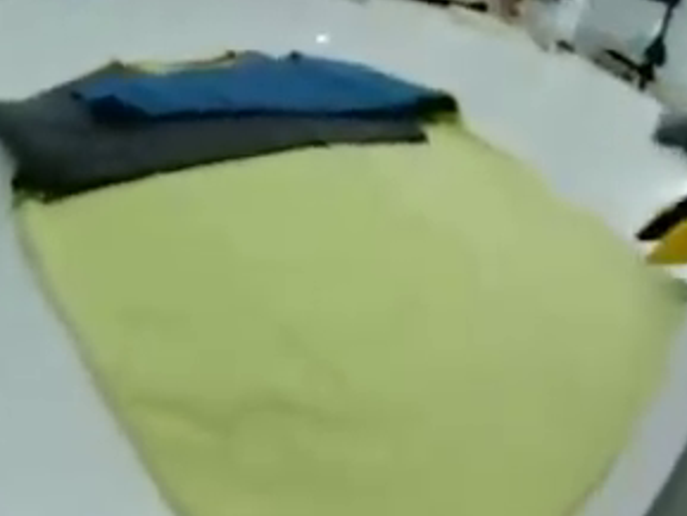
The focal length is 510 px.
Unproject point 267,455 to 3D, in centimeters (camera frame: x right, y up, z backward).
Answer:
(-2.3, -6.1, -14.8)

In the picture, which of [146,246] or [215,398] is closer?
[215,398]

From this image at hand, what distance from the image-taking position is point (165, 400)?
0.154 metres

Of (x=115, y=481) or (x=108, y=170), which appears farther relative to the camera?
(x=108, y=170)

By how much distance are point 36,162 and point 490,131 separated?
399 millimetres

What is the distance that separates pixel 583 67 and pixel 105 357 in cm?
164.3

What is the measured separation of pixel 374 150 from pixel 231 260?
169 mm

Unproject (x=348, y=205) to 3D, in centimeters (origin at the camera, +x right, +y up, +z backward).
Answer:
(0.3, 2.9, -27.9)

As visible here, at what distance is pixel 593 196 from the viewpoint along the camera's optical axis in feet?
1.397

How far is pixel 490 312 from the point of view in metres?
0.237

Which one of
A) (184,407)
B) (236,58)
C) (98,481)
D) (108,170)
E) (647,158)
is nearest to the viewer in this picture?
(98,481)

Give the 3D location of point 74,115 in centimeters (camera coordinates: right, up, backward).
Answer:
(-17.1, 10.1, -29.1)

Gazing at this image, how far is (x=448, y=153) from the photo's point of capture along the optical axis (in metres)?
0.386

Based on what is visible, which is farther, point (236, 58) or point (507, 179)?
point (236, 58)

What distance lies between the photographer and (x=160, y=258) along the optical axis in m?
0.208

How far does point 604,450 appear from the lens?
0.186m

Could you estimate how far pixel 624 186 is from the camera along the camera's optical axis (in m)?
0.491

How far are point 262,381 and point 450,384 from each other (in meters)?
0.074

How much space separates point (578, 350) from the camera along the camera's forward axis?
0.765 feet

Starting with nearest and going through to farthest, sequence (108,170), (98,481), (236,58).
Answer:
(98,481)
(108,170)
(236,58)

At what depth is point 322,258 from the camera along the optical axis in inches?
9.27

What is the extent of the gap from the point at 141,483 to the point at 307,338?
85mm

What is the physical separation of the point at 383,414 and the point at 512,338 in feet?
0.281
